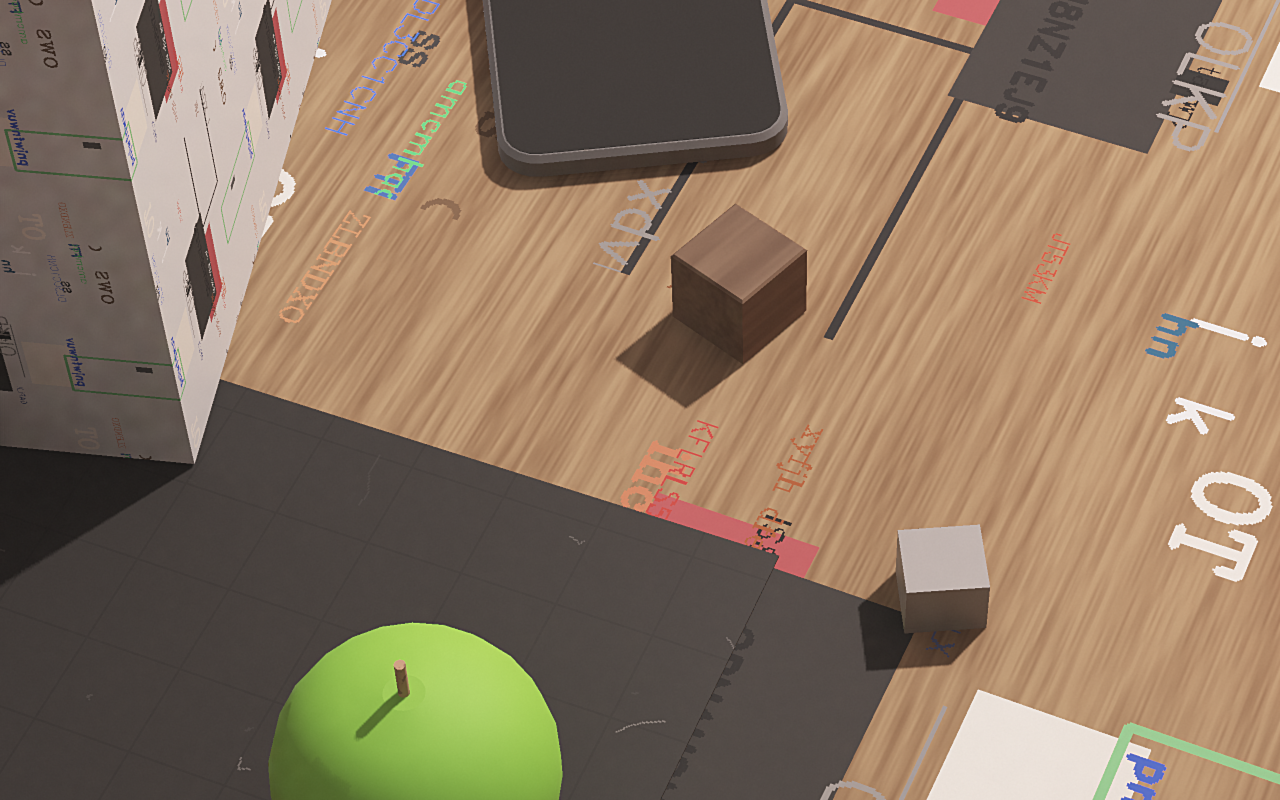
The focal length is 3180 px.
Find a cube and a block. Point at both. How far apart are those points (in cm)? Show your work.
Cube: at (739, 283), depth: about 77.6 cm
Block: at (942, 579), depth: about 72.7 cm
Gap in the image plane: about 8.3 cm
Depth gap = 77.6 - 72.7 = 4.9 cm
Total distance = sqrt(gap in the image plane^2 + depth gap^2) = sqrt(8.3^2 + 4.9^2) = 9.6 cm
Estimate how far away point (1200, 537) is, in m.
0.752
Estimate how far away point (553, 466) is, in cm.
77.2
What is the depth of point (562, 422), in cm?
78.1
